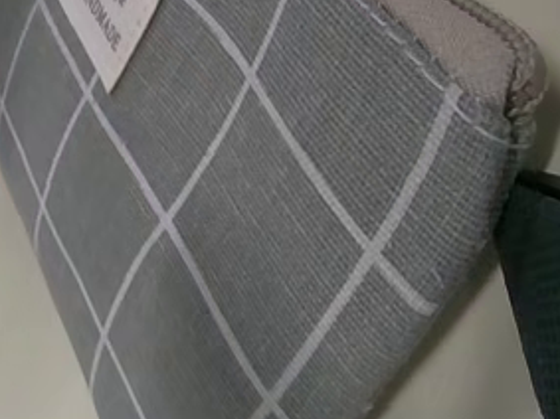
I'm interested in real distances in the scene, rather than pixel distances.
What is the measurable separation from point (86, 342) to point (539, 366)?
11.4cm

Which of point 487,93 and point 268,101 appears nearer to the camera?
point 487,93

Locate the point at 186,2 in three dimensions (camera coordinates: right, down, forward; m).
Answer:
(-0.018, -0.041, 0.153)

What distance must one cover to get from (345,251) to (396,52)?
2.9cm

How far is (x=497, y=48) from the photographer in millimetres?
98

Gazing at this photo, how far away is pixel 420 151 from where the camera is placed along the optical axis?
10.3cm

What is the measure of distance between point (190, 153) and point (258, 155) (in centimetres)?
2.2

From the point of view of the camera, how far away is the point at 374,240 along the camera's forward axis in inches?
4.31

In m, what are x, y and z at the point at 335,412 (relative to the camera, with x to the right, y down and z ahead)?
(0.008, 0.029, 0.119)

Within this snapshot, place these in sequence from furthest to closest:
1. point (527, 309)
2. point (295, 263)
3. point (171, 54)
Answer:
point (171, 54) → point (295, 263) → point (527, 309)

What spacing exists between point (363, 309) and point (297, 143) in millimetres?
27

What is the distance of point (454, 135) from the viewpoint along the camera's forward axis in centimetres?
9.9

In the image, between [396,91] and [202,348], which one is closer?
[396,91]

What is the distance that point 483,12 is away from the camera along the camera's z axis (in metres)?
0.102

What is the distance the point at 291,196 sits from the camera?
124 millimetres

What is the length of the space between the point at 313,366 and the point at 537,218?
44 mm

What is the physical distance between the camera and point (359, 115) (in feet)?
0.368

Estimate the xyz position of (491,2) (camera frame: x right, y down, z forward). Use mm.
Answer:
(27, -27, 105)

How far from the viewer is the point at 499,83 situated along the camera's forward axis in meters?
0.097

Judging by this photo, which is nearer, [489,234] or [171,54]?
[489,234]

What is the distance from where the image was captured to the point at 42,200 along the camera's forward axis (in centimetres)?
20.4

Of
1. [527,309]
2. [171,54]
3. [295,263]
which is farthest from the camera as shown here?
[171,54]
